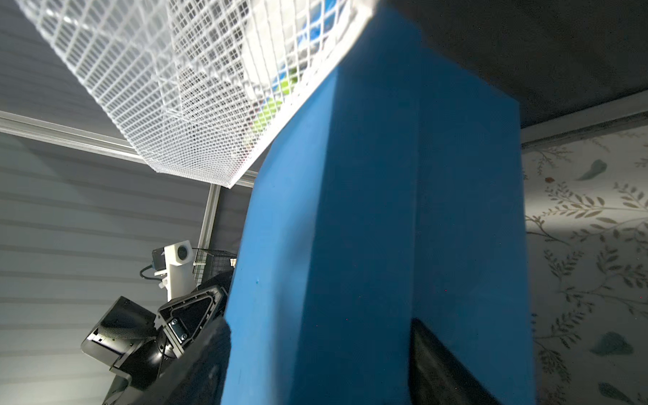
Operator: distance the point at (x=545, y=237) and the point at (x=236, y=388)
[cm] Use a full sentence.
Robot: The point at (x=545, y=237) and the point at (x=236, y=388) are 36.4 centimetres apart.
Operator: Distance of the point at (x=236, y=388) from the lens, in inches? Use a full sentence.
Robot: The point at (x=236, y=388) lies at roughly 4.8 inches from the camera.
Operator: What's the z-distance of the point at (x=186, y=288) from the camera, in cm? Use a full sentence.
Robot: The distance from the camera to the point at (x=186, y=288) is 36.5 centimetres.
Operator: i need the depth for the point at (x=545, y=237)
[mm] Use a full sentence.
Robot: The point at (x=545, y=237) lies at roughly 302 millimetres from the camera.
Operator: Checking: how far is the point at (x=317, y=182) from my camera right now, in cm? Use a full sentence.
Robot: The point at (x=317, y=182) lies at roughly 8.6 centimetres from the camera.
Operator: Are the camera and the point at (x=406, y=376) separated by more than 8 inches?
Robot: no
